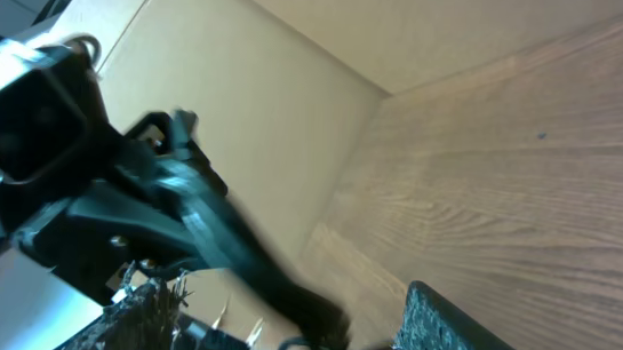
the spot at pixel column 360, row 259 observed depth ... 682 millimetres.
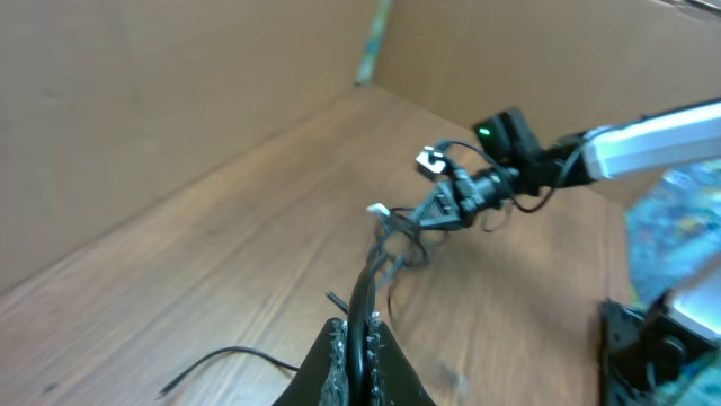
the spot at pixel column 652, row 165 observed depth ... 422 millimetres.
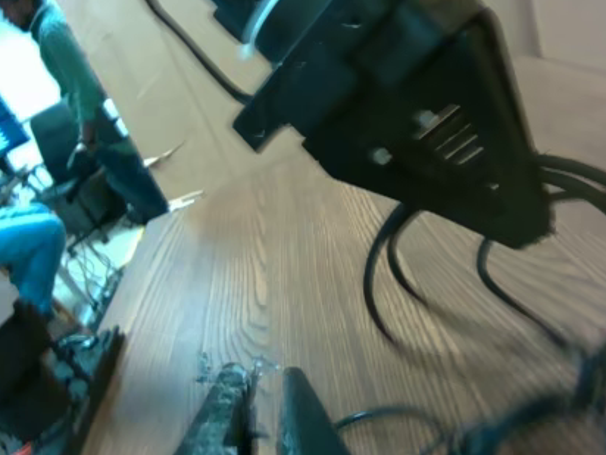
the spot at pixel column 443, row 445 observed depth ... 328 millimetres.
